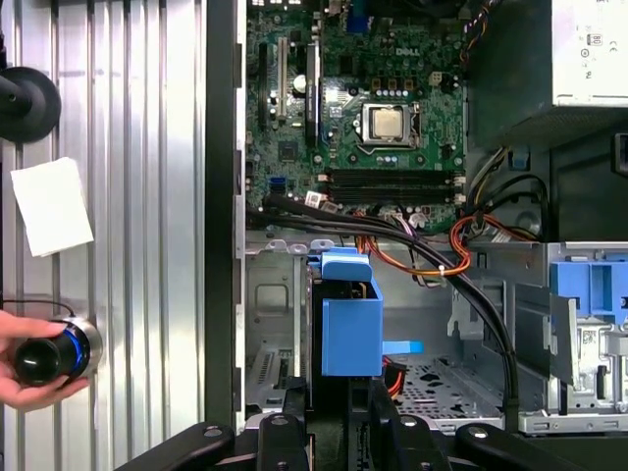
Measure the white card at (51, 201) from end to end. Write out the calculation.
True size ≈ 9.6 cm
Opposite edges: (42, 165), (64, 248)
Size in the image = √((64 − 42)² + (248 − 165)²) = 86 px
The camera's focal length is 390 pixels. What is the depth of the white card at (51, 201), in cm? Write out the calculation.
Depth = focal length × true size ÷ size in the image = 390 × 9.6 ÷ 86 = 43.5 cm
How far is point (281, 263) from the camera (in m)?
0.437
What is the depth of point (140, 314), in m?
0.435
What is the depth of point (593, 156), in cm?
38.3
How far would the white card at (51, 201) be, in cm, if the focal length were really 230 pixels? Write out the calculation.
Depth = focal length × true size ÷ size in the image = 230 × 9.6 ÷ 86 = 25.7 cm
